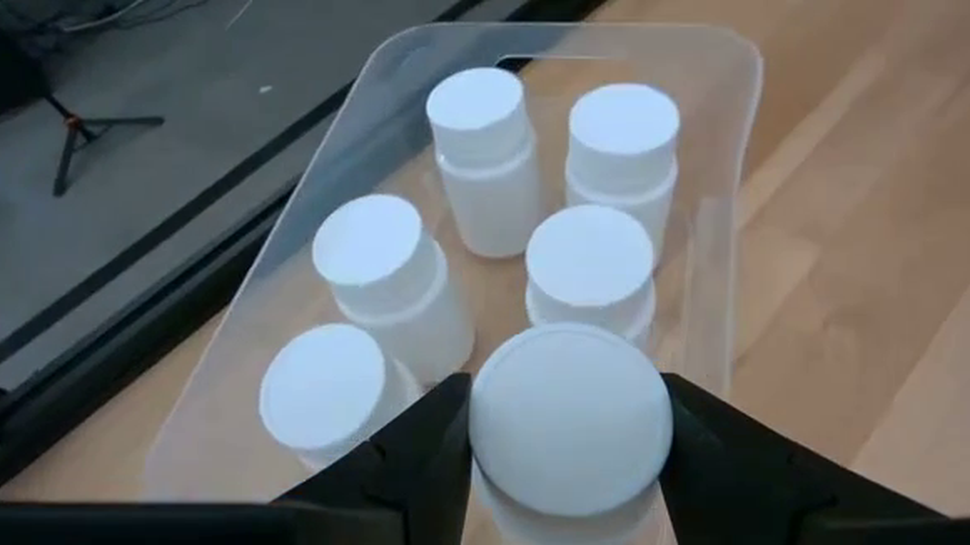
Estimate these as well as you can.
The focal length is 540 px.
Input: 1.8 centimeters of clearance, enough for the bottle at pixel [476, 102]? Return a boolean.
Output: false
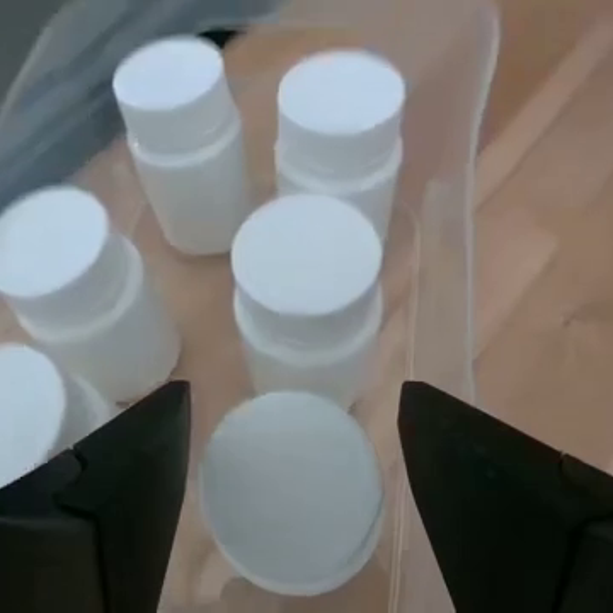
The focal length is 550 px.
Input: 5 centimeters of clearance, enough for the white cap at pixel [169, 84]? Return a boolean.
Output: true
